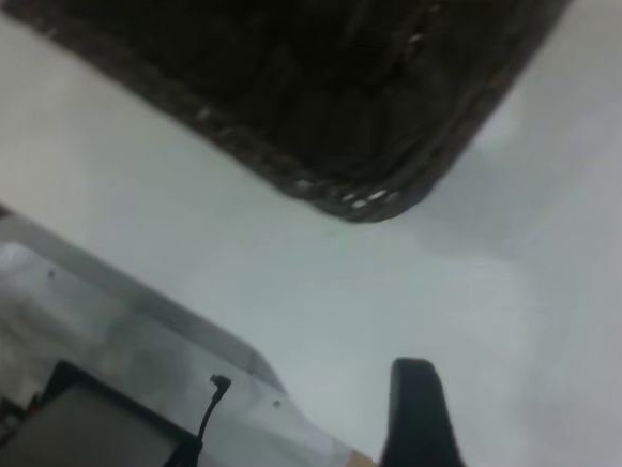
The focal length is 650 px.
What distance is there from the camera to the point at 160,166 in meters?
0.365

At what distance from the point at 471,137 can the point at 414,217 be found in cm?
11.2

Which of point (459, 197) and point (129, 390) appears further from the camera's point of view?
point (129, 390)

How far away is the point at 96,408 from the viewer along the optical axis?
0.801 metres

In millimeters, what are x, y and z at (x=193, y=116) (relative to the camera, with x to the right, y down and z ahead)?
(-45, -45, 252)

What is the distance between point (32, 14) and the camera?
0.830 ft

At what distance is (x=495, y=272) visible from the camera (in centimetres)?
34.5

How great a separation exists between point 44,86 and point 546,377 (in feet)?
1.046

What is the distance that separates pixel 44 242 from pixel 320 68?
589 mm

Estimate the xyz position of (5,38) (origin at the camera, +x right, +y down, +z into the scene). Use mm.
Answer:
(-169, -109, 364)

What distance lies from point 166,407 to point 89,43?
2.104ft

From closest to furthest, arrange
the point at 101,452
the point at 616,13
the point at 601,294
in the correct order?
the point at 616,13
the point at 601,294
the point at 101,452

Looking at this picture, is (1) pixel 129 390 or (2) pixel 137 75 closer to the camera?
(2) pixel 137 75

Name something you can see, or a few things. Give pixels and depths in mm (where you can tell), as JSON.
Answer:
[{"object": "cable", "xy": [205, 422]}, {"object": "basket", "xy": [315, 89], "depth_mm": 309}]

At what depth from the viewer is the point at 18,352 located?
86.5cm

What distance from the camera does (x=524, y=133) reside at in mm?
327

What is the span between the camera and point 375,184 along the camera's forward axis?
0.244 meters

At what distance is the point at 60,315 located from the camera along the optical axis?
82.6 cm
